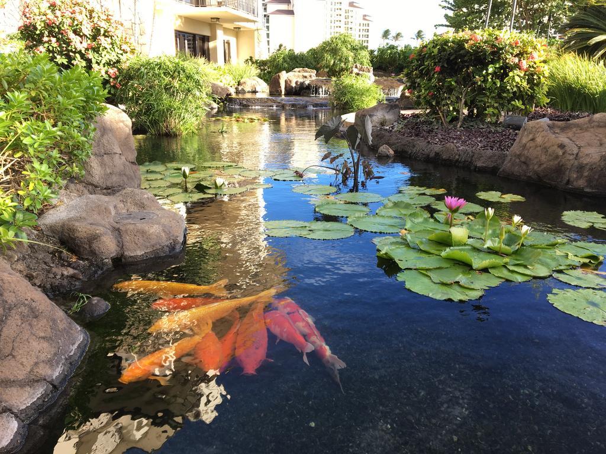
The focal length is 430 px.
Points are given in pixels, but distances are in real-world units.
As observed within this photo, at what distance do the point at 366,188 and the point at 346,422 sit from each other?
4.03 meters

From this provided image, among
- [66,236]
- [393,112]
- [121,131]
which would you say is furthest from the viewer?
[393,112]

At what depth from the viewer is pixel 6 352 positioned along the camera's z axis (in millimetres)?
1831

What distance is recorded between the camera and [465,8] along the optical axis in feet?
102

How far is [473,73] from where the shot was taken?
785cm

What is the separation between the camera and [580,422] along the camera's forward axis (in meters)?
1.81

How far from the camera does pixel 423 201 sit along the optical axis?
473 cm

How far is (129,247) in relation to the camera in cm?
331

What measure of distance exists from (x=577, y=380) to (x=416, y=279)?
1079 mm

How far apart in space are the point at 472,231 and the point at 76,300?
120 inches

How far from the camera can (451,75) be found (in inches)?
320

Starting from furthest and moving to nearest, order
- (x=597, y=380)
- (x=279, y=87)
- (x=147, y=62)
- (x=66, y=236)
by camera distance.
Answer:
(x=279, y=87) → (x=147, y=62) → (x=66, y=236) → (x=597, y=380)

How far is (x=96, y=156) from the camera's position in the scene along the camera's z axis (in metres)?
4.18

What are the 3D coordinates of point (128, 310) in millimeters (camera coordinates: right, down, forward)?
(-1077, 512, 2633)

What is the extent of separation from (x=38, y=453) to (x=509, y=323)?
7.96 feet

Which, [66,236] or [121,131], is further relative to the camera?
[121,131]

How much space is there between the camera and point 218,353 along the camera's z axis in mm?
2217

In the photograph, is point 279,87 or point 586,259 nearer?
point 586,259

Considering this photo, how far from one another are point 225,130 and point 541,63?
7.06 meters

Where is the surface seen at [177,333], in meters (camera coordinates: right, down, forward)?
(-0.69, 0.59, 2.36)

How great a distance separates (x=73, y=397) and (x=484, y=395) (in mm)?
1866

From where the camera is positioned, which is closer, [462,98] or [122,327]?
[122,327]

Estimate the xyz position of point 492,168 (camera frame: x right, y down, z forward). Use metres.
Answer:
(2.92, -0.91, 6.60)
